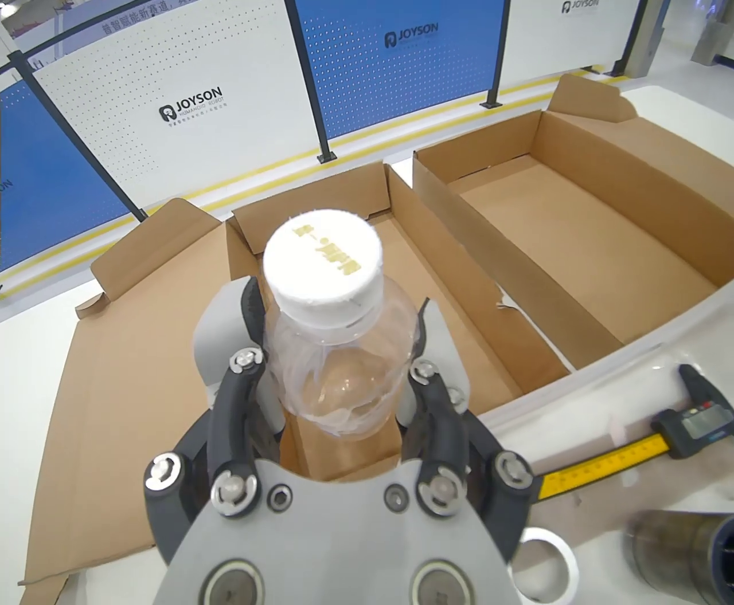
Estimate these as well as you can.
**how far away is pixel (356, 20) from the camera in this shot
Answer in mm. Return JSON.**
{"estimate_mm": 1597}

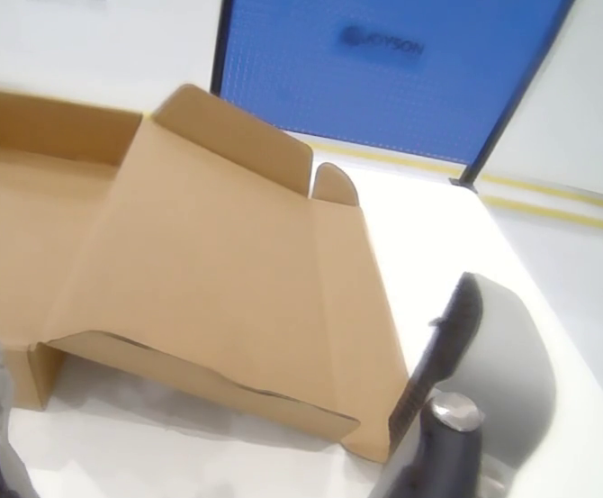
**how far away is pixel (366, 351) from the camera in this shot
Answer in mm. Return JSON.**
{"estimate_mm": 368}

